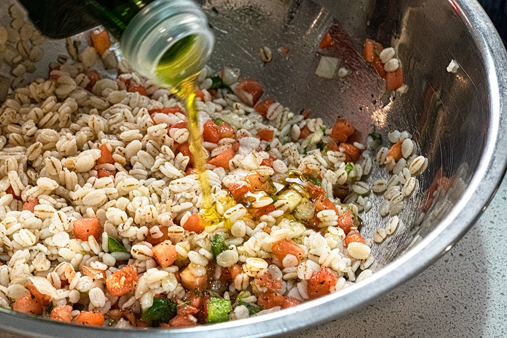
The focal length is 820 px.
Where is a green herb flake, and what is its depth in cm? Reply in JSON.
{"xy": [160, 311], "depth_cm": 30.9}
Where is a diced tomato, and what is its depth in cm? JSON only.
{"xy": [321, 283], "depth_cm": 31.4}
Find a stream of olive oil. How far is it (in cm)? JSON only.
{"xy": [187, 94], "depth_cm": 32.4}
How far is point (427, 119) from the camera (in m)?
0.341
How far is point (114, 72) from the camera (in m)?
0.410
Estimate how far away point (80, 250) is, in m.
0.324
